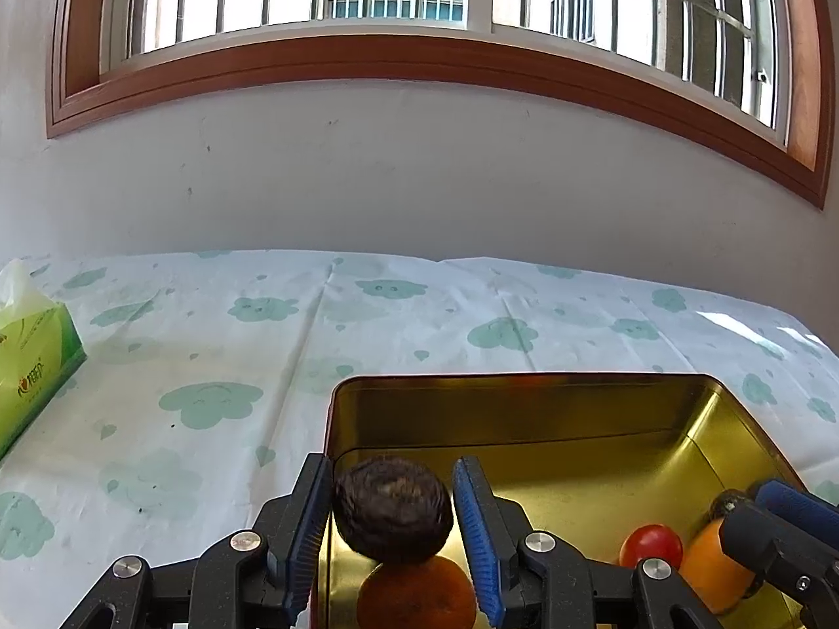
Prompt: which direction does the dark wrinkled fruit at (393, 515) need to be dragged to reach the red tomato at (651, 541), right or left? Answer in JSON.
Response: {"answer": "right"}

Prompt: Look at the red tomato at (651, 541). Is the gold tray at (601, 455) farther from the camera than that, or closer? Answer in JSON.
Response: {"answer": "farther"}

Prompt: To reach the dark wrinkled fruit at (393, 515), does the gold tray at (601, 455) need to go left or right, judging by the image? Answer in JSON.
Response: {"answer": "left"}

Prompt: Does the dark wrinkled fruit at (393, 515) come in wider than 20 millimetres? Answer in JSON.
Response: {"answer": true}

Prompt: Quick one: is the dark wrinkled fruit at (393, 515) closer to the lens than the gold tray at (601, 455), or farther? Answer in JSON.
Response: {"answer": "closer"}

